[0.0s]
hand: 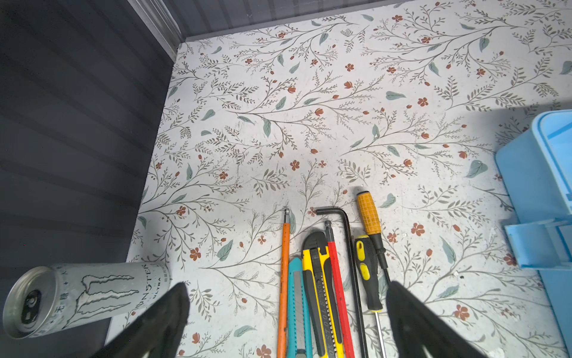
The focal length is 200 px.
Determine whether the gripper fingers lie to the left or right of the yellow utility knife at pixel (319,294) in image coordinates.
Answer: left
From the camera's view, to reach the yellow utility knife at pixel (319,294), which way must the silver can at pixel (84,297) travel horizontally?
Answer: right
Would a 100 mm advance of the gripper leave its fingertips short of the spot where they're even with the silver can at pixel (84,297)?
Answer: no
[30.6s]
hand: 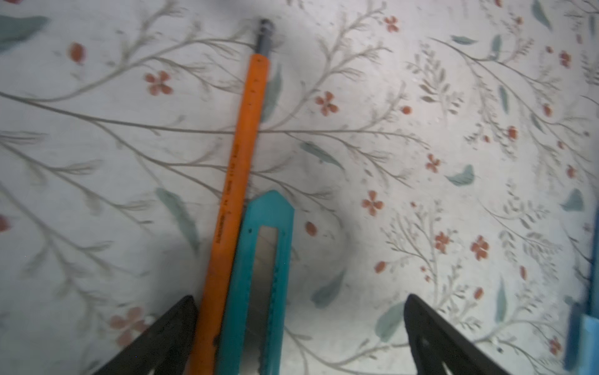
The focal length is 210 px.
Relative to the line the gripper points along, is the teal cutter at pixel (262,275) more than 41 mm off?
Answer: no
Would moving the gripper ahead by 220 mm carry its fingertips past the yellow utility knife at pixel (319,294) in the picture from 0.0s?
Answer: yes
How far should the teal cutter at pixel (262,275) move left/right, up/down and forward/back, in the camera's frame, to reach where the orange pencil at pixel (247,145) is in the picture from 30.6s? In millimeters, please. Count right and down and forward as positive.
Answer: -7, -61, -4
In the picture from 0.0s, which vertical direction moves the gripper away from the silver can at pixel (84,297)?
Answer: up
